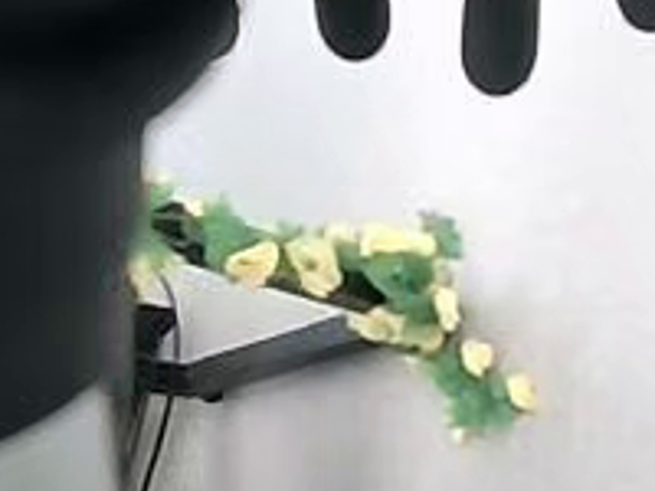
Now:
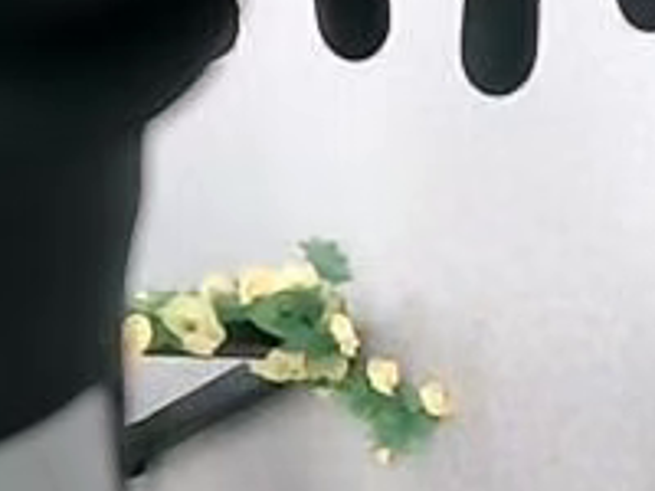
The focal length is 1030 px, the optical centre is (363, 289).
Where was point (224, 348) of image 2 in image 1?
[336, 294]
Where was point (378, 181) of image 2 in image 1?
[507, 168]
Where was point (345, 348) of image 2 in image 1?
[445, 321]
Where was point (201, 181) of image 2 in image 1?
[329, 135]
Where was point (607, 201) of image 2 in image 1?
out of view
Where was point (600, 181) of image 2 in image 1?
out of view
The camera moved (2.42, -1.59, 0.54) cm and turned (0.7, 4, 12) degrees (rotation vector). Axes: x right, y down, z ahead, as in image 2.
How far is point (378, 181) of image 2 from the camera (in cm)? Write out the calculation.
Same point in image 1: (507, 168)
Lens distortion: small
Corrected for the turn = (507, 168) rotated by (-0.7, -4, -12) degrees = (408, 162)
Parallax in x = 408 − 378 = 30 px
Pixels from centre = 408 − 363 = 45 px
Depth = (focal length × move right − pixels from centre × move ahead) ÷ parallax = (1030 × 2.42 − 45 × 0.54) ÷ 30 = (2492.6 − 24.3) ÷ 30 = 2468.3 ÷ 30 = 82.3 cm
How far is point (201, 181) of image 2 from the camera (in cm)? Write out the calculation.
Same point in image 1: (329, 135)
Lens distortion: small
Corrected for the turn = (329, 135) rotated by (-0.7, -4, -12) degrees = (227, 165)
Parallax in x = 227 − 201 = 26 px
Pixels from centre = 227 − 363 = -136 px
Depth = (focal length × move right − pixels from centre × move ahead) ÷ parallax = (1030 × 2.42 − (-136) × 0.54) ÷ 26 = (2492.6 − (-73.44)) ÷ 26 = 2566.04 ÷ 26 = 98.7 cm
